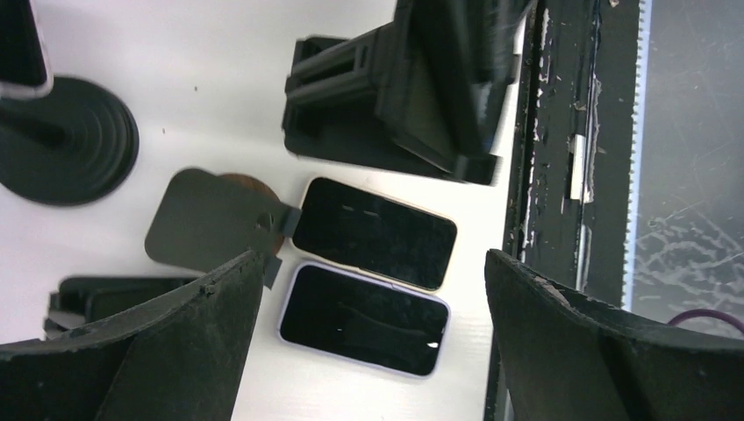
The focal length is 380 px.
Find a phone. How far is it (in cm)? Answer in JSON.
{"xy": [370, 322], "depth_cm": 34.1}
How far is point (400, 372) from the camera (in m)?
0.34
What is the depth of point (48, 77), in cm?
22.1
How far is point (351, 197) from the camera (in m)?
0.35
